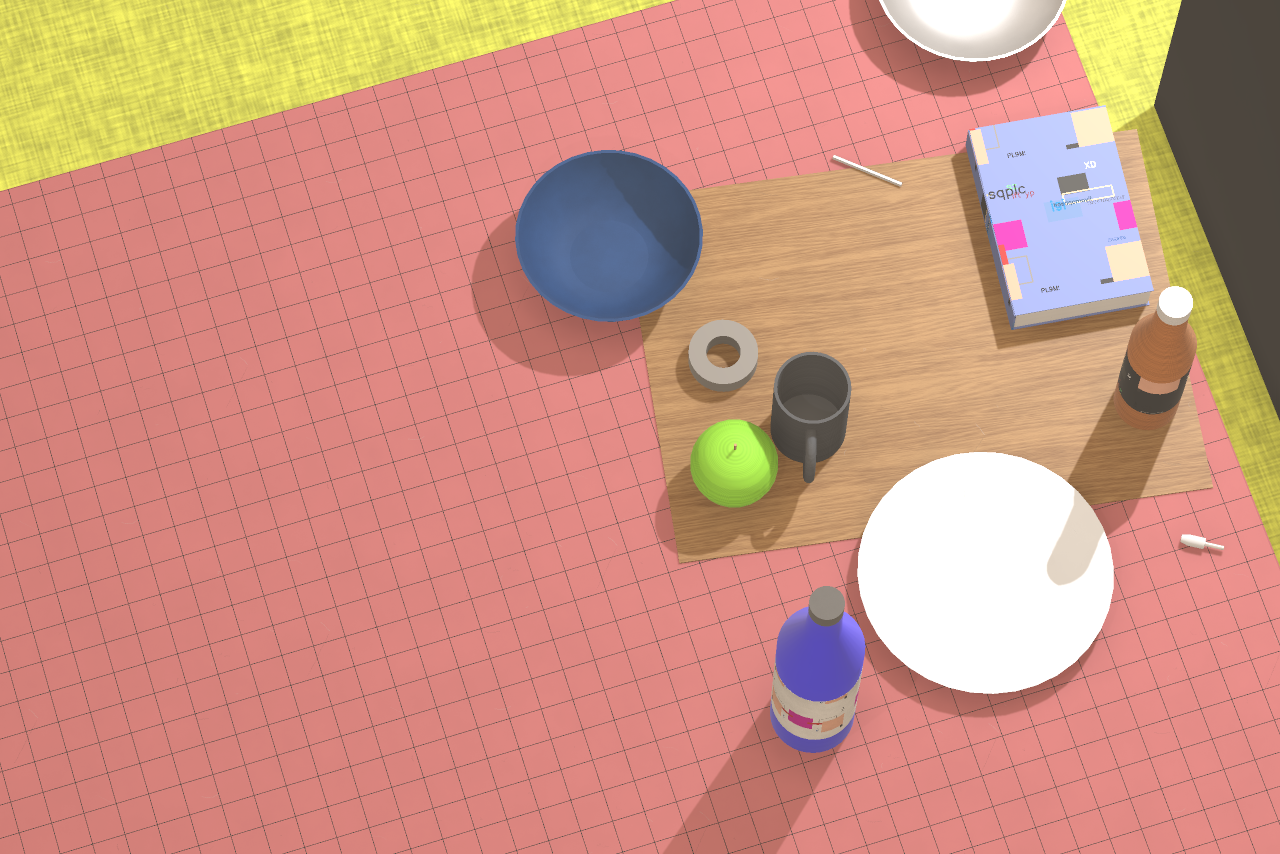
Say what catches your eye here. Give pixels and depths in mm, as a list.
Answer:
- mug [810,409]: 3979 mm

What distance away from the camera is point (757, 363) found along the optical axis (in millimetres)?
4000

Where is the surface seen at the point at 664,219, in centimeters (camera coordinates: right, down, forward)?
(2.3, -19.4, 403.4)

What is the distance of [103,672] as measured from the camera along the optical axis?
389.0 centimetres

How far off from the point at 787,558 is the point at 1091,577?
0.276 meters

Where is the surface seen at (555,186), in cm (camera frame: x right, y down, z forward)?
(-7.9, -22.4, 402.5)

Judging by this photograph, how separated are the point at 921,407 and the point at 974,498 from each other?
103 millimetres

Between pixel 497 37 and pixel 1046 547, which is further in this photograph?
pixel 497 37

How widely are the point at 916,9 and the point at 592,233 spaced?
38.7 centimetres

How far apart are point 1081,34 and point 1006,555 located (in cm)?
104.9

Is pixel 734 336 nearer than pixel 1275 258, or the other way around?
pixel 734 336

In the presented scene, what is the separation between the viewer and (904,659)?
3877 mm

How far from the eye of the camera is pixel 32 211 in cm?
405.5

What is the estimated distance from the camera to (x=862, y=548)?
391.5 centimetres

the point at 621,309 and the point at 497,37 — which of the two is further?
the point at 497,37

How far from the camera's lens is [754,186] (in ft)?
13.338

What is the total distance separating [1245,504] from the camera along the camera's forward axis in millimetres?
3953

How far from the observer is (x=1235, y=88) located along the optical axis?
443.2cm
